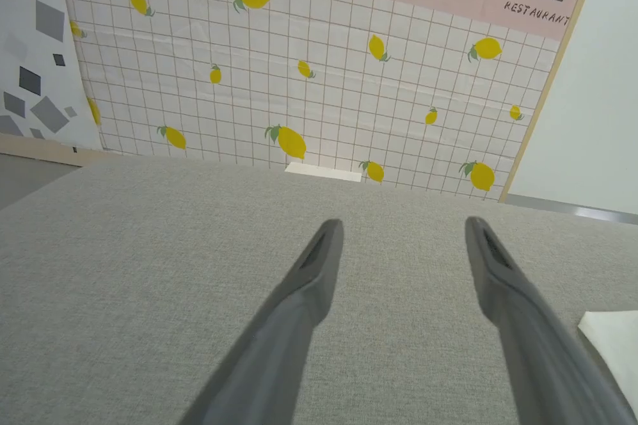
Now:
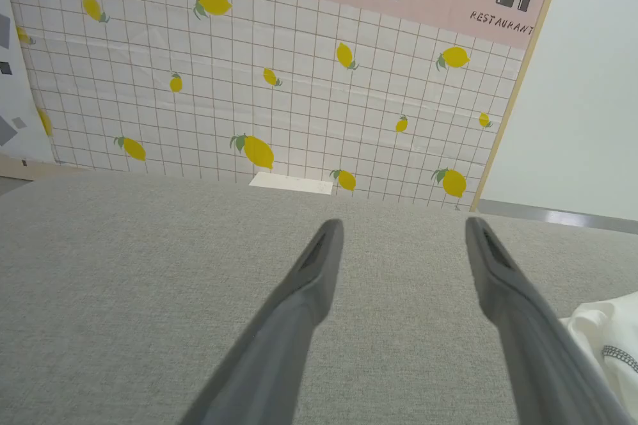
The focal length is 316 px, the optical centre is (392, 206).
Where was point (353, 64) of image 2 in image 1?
[385, 56]
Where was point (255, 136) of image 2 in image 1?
[288, 127]
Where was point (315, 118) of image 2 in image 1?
[347, 109]
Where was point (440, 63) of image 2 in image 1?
[472, 55]
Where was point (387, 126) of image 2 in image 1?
[417, 118]
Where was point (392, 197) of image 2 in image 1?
[419, 189]
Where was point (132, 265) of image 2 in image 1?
[188, 240]
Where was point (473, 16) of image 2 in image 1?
[507, 6]
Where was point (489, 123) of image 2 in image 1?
[520, 116]
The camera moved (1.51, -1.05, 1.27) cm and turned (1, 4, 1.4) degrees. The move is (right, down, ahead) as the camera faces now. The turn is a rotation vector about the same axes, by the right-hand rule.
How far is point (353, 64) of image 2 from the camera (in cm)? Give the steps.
Same point in image 1: (385, 56)
Lens distortion: small
Without the rotation = (385, 56) rotated by (-1, -4, -1.4) degrees = (359, 63)
Shift in x = 359 - 353 = 6 px, too small to triangulate
Depth by eye ≈ 82.1 cm
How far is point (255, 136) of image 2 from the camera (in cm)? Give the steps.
Same point in image 1: (288, 127)
Lens distortion: small
Without the rotation = (288, 127) rotated by (-1, -4, -1.4) degrees = (262, 134)
Shift in x = 262 - 255 = 7 px, too small to triangulate
Depth by eye ≈ 89.5 cm
